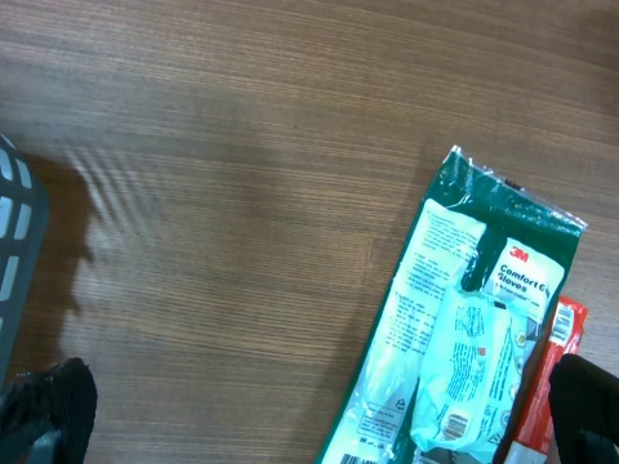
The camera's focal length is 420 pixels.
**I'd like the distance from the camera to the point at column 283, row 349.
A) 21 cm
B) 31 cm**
B

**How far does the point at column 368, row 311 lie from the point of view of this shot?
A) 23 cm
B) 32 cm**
B

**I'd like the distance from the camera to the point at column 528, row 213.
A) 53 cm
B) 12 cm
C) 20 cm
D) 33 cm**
D

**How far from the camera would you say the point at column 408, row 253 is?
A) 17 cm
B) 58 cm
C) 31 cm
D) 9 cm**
C

